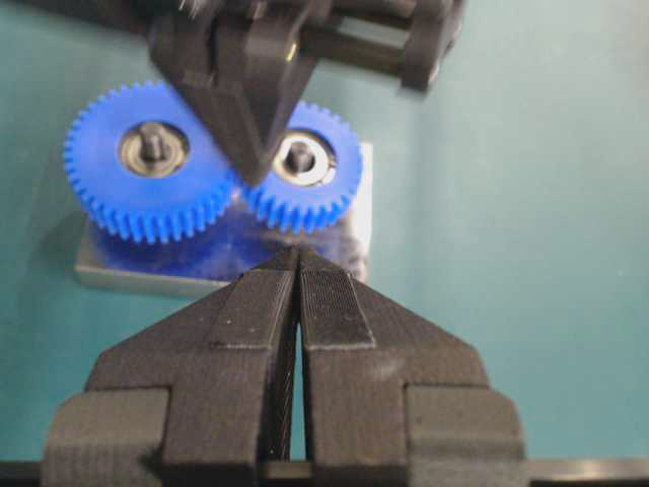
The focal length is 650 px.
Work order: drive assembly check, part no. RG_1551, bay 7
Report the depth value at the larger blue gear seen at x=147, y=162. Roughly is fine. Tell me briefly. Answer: It's roughly 0.31 meters from the lens.
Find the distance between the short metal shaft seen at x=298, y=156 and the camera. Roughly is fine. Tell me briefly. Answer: Its depth is about 0.29 meters.
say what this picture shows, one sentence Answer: Two blue gears on a shiny metal base sit on a teal-green surface, with dark gripper fingers in the foreground.
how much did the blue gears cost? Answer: I can't tell their price from a photo.
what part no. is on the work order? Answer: RG_1551
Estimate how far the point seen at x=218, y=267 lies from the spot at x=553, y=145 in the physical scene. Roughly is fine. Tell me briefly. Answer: ~0.23 meters
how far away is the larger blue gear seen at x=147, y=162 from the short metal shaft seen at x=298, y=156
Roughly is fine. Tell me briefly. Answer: Around 0.07 meters, point to point.
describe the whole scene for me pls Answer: A pair of blue toothed gears with metal centres sits side by side on a silvery metal block. Dark gripper fingers reach in from the bottom, and another dark, blurry part hangs over the gears from the top. The surface underneath is a plain teal-green.
